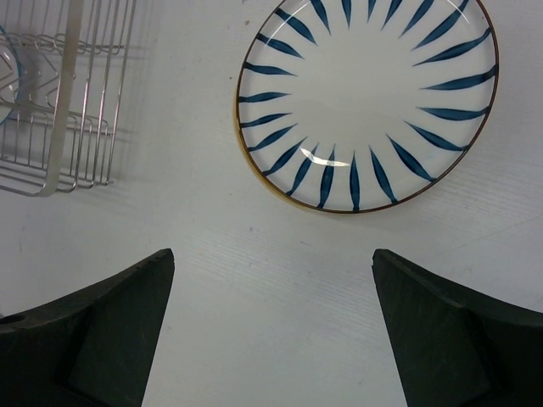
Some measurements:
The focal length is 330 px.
Viewed in portrait after an anticlockwise quarter-turn, does the plate at (x=366, y=97) lie toward the top or bottom?
=> top
Which half of the picture would contain the part of the dish rack at (x=69, y=44), left or right, after a flip that keeps the left and right edges where they are?
=> left
Were the photo reflected across its vertical midline, where would the dish rack at (x=69, y=44) end up, right or left?
=> right
